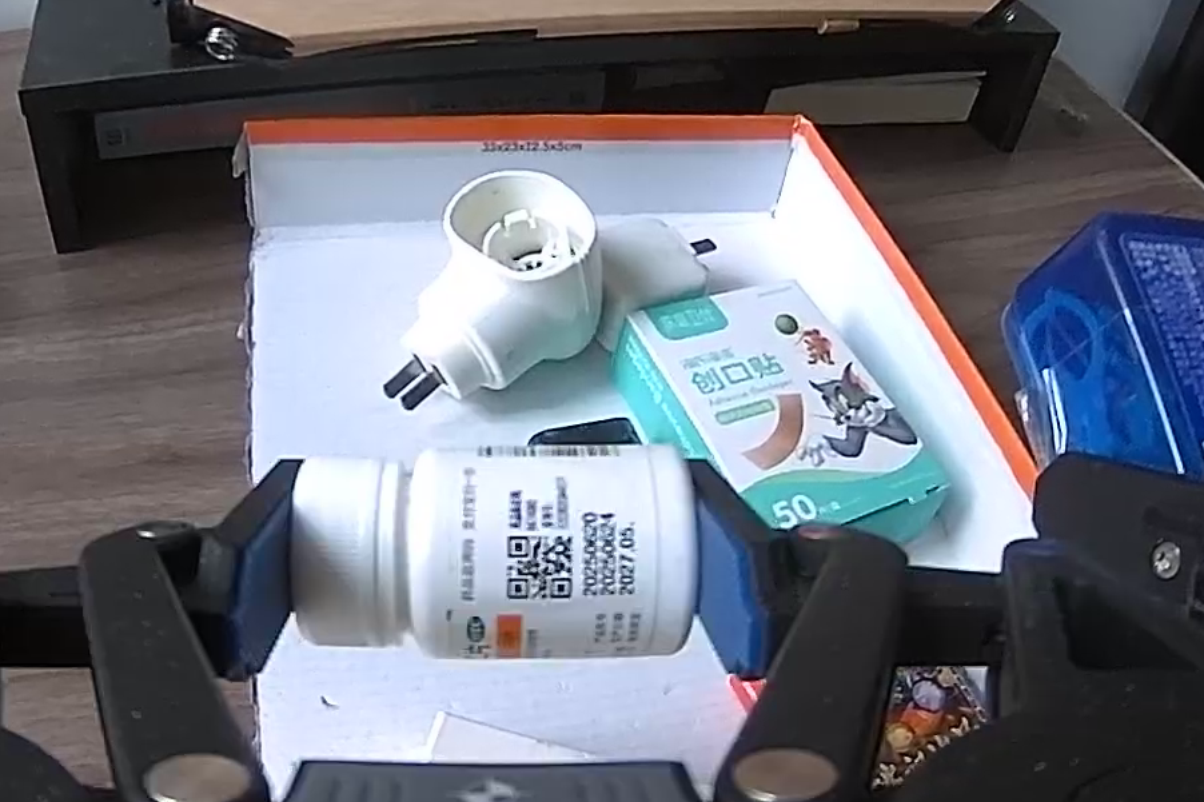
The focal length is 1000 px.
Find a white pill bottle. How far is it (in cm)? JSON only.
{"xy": [481, 554], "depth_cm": 12.3}
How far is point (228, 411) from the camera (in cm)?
32.4
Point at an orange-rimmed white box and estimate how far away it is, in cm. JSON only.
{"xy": [347, 198], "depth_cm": 39.0}
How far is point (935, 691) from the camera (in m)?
0.24
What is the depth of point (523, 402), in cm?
33.6
